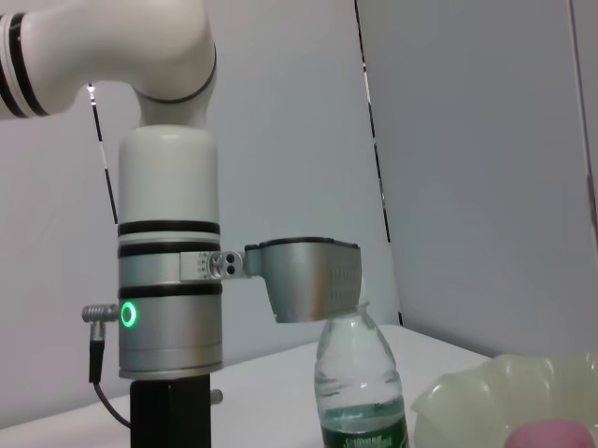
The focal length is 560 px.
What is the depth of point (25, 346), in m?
0.735
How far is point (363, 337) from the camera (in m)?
0.378
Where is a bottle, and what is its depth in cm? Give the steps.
Position in the image: (358, 380)
Endpoints: (315, 385), (398, 373)
Span in the image = √((398 − 315)² + (385 − 373)²) = 84 px
True span ≈ 5.7 cm
Distance = focal length × true span / span in the image = 560 × 5.7 / 84 = 38.0 cm
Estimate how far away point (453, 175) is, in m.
0.718
